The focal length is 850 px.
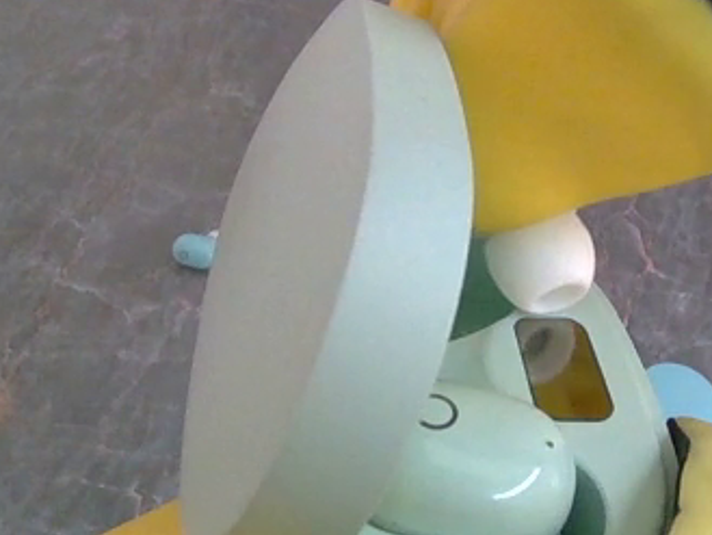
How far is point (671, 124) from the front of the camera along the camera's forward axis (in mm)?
74

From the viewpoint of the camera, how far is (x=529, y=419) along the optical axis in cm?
7.6

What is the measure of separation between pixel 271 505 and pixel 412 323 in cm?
1.6

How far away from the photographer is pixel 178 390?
0.384 m

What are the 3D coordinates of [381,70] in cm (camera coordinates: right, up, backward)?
(0.2, 1.6, -6.7)

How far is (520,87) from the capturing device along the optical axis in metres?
0.077

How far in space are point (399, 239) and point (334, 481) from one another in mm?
16

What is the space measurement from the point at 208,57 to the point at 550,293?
45.5 cm

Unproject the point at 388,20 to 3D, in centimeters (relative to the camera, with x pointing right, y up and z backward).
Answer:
(0.3, 2.1, -7.3)

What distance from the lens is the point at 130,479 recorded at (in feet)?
1.185

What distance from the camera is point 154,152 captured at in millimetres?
467

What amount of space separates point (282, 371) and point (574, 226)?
0.045m

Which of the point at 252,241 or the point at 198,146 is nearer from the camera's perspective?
the point at 252,241

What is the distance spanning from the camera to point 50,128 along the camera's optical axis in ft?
1.559

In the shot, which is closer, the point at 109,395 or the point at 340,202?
the point at 340,202

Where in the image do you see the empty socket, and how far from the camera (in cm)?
(587, 516), 7.9 cm

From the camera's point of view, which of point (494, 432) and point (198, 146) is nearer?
point (494, 432)

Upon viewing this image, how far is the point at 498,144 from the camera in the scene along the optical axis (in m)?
0.083
